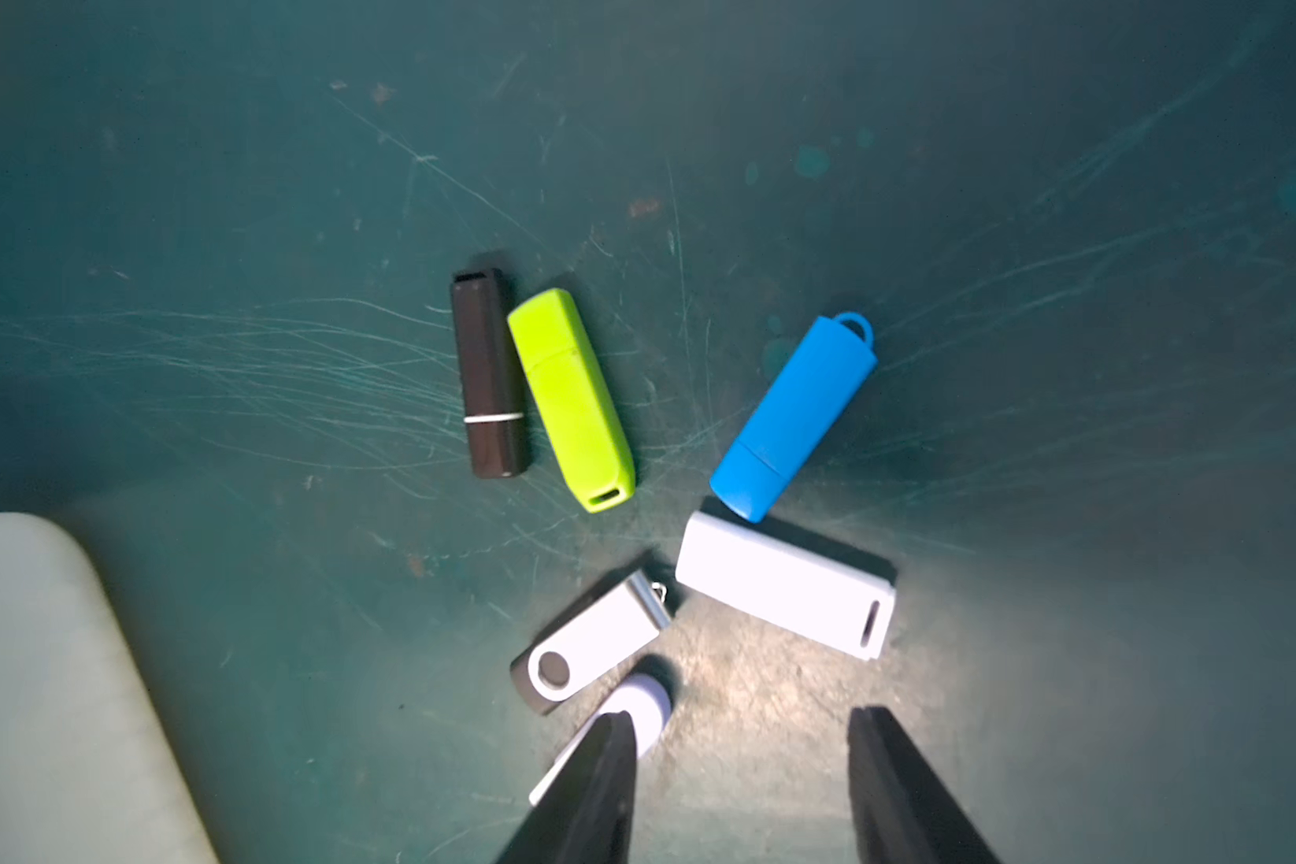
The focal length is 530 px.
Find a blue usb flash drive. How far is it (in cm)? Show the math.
Pixel: (832, 362)
Edges: (731, 508), (863, 317)
Size in the image = sqrt((863 - 731)^2 + (508 - 317)^2) = 232 px
Real size ≈ 5.7 cm
Depth = focal length * real size / size in the image = 530 * 5.7 / 232 = 13.0 cm
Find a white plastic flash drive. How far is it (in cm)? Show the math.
Pixel: (779, 582)
Edges: (682, 547), (888, 624)
Size in the image = sqrt((888 - 682)^2 + (624 - 547)^2) = 220 px
Real size ≈ 5.8 cm
Depth = focal length * real size / size in the image = 530 * 5.8 / 220 = 14.0 cm
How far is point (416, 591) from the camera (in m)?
0.18
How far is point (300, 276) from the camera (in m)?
0.18
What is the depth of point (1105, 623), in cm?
12.6
